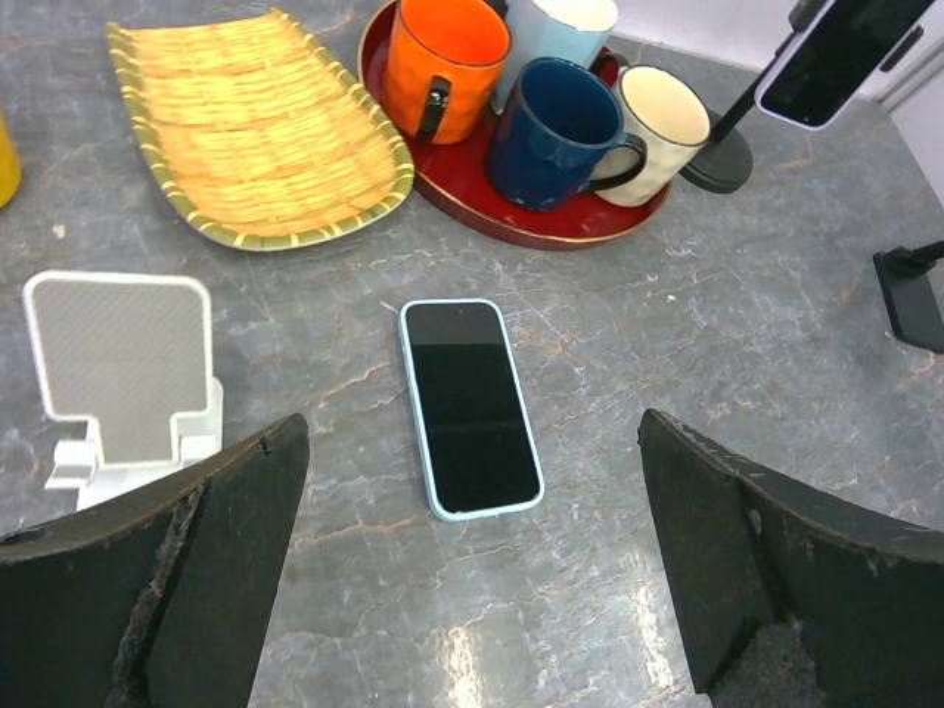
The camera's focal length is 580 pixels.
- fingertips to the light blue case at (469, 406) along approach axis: 137 mm
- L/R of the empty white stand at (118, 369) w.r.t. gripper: left
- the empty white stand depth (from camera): 242 mm
